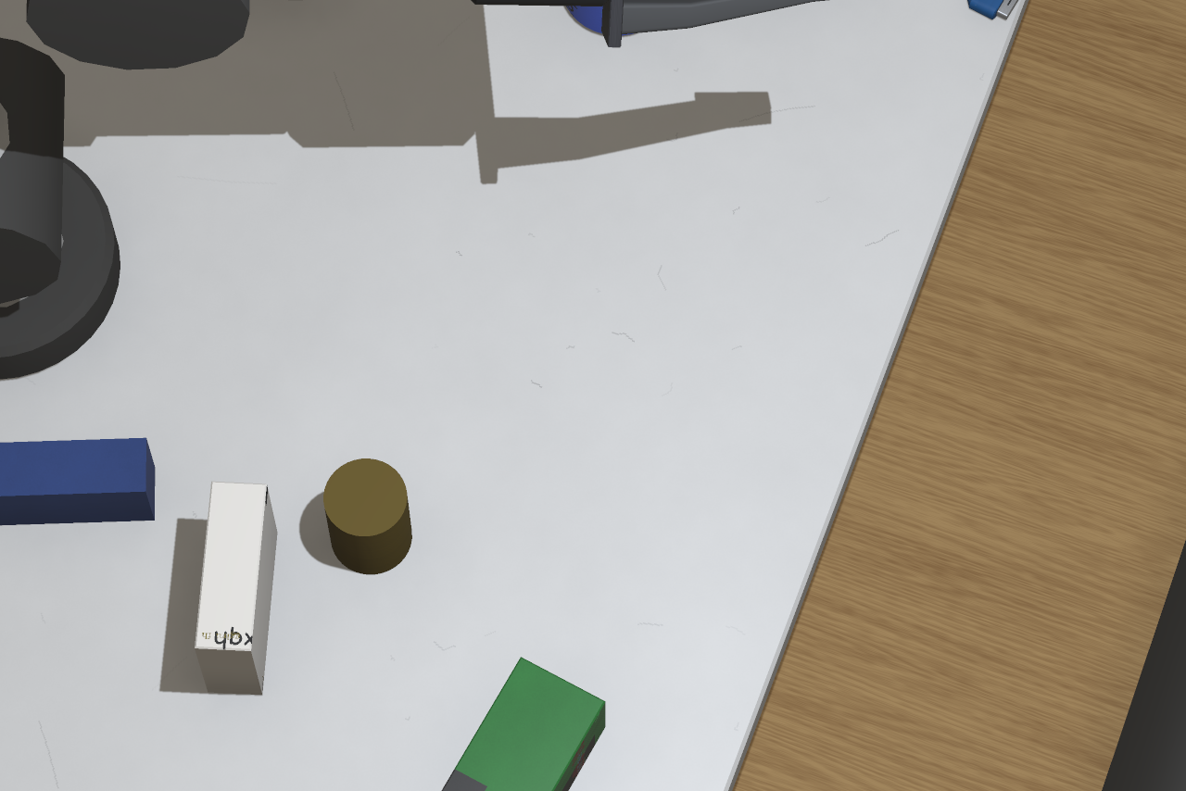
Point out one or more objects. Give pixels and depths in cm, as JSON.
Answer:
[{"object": "cylinder", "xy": [368, 516], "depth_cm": 181.5}]

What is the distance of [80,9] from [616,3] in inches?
9.18

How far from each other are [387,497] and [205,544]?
0.093 m

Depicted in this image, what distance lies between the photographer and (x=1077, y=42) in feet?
8.789

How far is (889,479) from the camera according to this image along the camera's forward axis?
254.6 cm

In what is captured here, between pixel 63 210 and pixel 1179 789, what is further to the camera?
pixel 63 210

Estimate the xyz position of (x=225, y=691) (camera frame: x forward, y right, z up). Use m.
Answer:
(1.833, -0.181, -0.146)

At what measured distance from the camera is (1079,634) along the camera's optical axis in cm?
250.2

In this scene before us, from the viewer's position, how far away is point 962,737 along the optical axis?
8.115 ft

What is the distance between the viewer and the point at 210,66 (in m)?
1.973

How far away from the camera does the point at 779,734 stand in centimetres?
247.4

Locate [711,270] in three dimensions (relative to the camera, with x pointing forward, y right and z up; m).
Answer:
(1.926, 0.061, 0.065)

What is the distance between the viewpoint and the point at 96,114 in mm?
1962

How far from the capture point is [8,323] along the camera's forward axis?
187.6 centimetres

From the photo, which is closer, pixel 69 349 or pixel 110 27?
pixel 110 27

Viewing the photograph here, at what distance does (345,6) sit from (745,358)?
0.295m

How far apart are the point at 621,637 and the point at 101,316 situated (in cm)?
31.7

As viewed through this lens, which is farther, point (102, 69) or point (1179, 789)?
point (102, 69)
